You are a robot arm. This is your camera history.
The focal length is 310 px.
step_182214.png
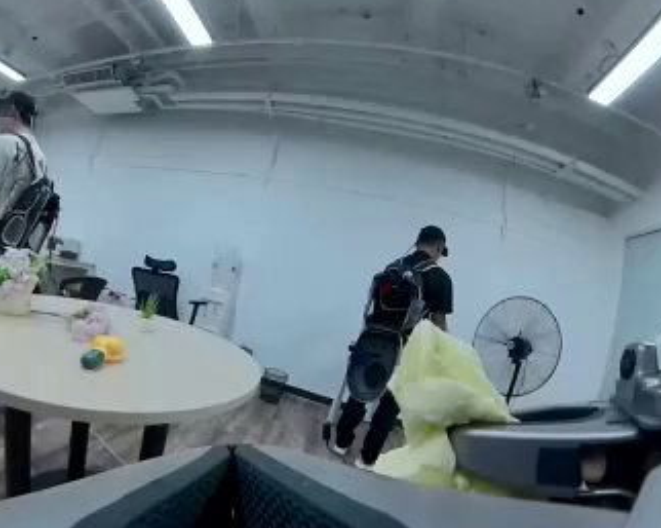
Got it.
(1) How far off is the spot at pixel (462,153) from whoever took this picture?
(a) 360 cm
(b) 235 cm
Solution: a
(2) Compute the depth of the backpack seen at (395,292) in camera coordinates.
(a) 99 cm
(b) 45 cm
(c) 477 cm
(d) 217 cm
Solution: d
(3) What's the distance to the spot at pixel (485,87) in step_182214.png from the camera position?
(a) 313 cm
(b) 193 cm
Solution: a
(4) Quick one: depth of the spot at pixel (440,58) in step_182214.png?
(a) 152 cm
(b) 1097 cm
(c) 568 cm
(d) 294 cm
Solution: d
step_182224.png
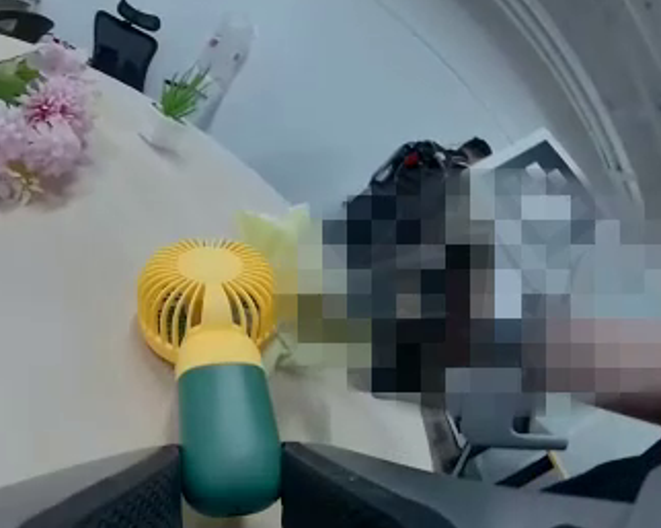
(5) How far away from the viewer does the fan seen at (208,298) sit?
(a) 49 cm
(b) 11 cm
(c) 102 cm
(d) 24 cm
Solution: b
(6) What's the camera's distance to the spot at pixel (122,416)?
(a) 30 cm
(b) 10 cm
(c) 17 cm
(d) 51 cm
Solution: b
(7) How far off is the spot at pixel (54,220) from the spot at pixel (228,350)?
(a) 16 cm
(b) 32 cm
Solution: a
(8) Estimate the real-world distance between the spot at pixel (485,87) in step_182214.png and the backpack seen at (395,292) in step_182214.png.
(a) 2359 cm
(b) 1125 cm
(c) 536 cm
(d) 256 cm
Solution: d
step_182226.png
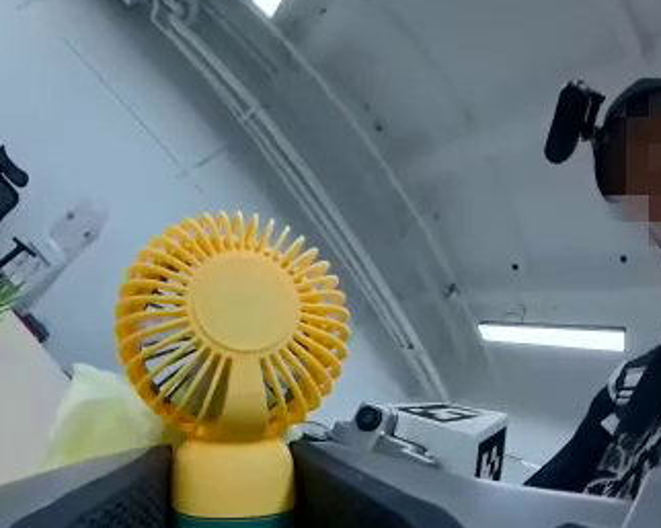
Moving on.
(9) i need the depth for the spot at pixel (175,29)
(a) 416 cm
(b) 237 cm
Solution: b
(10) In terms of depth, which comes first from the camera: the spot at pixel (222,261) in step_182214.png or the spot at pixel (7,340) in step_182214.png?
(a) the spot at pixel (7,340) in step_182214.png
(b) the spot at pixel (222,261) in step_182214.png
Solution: a
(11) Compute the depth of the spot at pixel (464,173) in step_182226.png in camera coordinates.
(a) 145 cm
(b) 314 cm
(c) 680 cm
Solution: b
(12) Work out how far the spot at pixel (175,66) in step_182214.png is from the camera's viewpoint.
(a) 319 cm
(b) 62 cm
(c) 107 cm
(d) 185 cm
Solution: a
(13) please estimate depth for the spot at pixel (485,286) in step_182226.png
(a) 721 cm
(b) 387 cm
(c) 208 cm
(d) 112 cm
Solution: b
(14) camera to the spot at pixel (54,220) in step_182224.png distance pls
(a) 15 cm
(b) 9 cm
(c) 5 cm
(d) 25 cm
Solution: a
